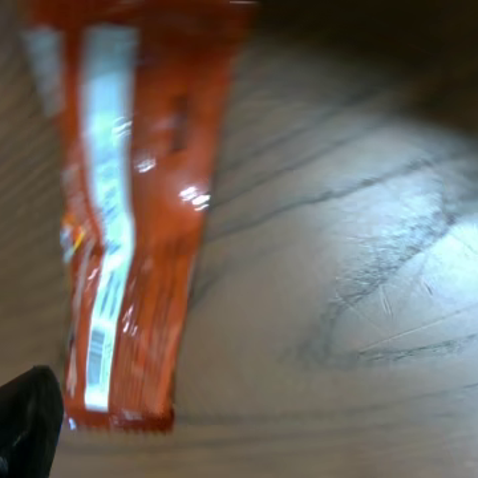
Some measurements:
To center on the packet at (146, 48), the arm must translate left.
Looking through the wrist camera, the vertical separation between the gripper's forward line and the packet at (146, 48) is 6.9 cm up.
